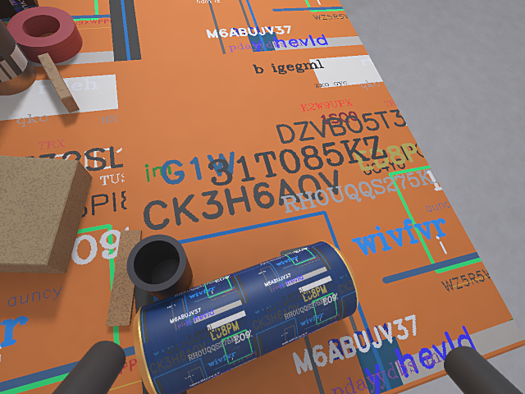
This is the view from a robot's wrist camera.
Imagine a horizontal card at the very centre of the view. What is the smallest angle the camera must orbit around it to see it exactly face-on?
26°
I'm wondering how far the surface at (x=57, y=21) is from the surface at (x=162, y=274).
27.3 cm
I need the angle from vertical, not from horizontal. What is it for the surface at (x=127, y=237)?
90°
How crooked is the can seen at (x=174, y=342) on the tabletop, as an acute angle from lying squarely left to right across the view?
21°
